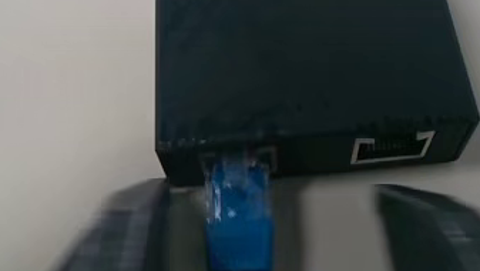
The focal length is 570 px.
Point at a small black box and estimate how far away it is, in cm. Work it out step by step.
Pixel: (309, 53)
Edge pixels: (156, 71), (456, 42)
Size in the image = √((456 − 156)² + (71 − 42)²) = 301 px
Actual size ≈ 5.3 cm
Depth = focal length × actual size / size in the image = 570 × 5.3 / 301 = 10.0 cm
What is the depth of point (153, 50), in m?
0.117
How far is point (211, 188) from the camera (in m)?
0.096
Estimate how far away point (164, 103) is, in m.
0.098
